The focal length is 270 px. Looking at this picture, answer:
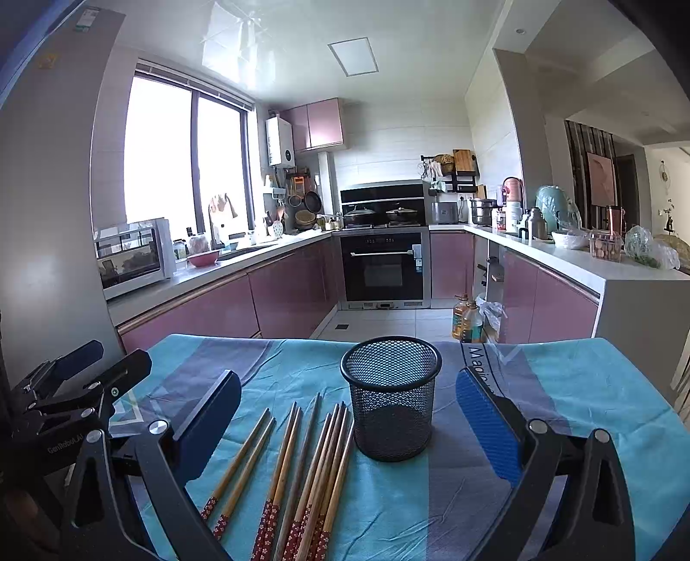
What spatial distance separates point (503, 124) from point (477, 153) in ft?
3.110

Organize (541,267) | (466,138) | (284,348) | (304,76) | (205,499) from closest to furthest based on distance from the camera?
(205,499)
(284,348)
(541,267)
(304,76)
(466,138)

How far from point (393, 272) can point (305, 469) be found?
231.8 centimetres

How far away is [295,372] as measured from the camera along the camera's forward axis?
38.8cm

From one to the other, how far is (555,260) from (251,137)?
259.8cm

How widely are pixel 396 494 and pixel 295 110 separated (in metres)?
3.201

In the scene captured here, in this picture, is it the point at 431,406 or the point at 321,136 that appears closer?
the point at 431,406

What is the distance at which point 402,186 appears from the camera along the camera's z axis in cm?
255.8

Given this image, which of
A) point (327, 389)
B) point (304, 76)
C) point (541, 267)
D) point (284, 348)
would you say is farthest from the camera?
point (304, 76)

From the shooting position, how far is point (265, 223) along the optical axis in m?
2.330

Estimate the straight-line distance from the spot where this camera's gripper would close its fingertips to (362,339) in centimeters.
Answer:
193.3

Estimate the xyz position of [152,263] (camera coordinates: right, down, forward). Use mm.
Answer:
(-736, -133, 803)

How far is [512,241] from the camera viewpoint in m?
1.016

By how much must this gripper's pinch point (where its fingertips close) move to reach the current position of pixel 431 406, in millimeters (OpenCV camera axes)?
(76, 62, 91)

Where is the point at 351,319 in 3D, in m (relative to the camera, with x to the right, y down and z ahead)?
(0.039, 0.190, 2.436)

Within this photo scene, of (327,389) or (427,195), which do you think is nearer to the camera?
(327,389)

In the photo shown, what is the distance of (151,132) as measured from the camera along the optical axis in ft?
3.550

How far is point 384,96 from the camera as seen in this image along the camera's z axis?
224.0 cm

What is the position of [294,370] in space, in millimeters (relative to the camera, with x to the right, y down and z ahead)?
(-80, 109, 393)

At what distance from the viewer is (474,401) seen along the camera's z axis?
9.1 centimetres

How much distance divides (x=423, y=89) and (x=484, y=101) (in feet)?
2.455

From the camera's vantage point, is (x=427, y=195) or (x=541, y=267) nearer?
(x=541, y=267)

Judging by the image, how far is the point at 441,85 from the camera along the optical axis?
191.3cm

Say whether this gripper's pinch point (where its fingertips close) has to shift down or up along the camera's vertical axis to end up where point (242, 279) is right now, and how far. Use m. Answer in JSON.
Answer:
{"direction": "up", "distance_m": 0.127}

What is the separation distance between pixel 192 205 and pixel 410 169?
2177 millimetres

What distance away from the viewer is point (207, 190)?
1742mm

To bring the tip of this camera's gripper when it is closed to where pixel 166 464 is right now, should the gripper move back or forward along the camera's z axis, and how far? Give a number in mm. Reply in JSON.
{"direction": "back", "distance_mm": 83}
